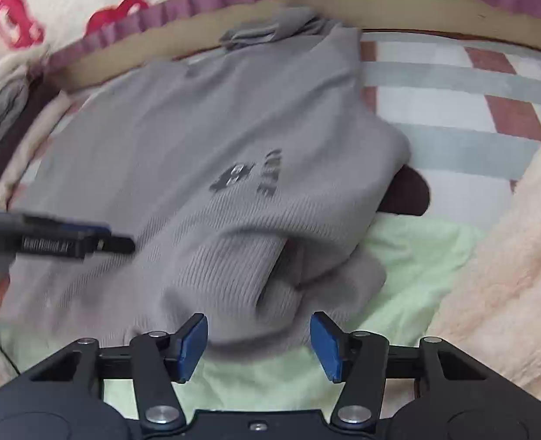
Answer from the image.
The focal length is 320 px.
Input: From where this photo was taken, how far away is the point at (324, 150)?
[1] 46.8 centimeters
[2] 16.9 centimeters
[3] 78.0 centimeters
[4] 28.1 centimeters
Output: 4
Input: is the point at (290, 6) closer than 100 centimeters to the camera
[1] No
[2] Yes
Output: 2
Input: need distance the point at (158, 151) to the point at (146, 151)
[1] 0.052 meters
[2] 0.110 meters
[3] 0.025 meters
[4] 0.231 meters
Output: 3
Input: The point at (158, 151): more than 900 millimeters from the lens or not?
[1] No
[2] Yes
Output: 1
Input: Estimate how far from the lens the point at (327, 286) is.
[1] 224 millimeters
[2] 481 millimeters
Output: 1
